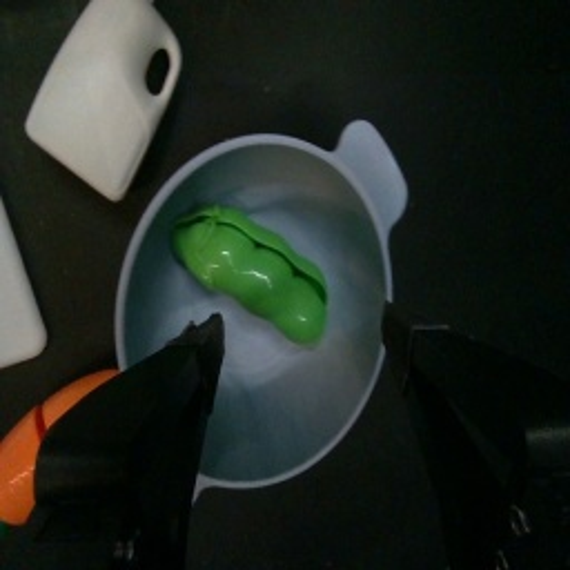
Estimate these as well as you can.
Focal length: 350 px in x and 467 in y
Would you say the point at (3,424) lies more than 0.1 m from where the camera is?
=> Yes.
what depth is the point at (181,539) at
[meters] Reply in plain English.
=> Its depth is about 0.101 m.
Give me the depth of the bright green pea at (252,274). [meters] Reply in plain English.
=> 0.173 m, roughly.
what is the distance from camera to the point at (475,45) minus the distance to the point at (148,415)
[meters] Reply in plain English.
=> 0.142 m.
